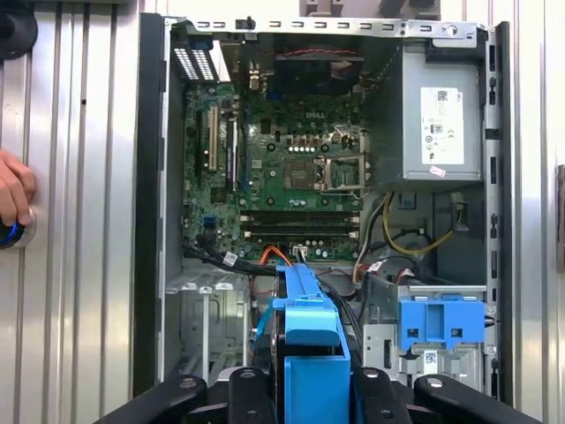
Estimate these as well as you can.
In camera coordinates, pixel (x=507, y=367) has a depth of 331 mm.
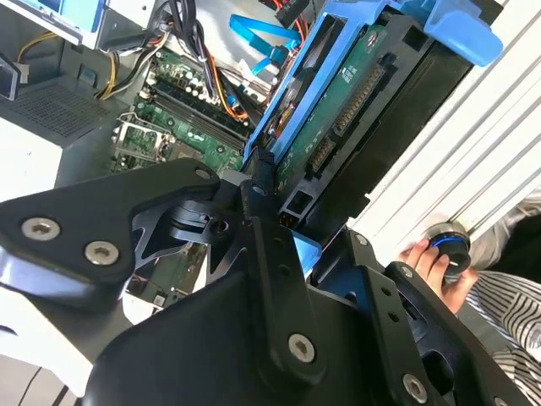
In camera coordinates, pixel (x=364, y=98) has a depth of 107 mm.
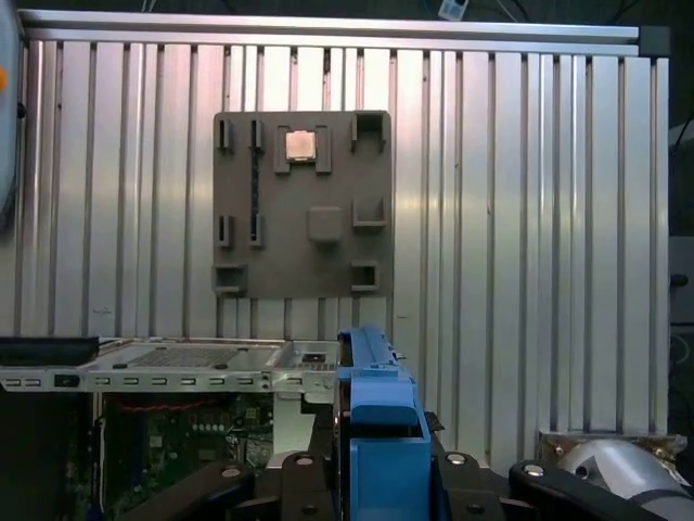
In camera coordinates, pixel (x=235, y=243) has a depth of 498 mm.
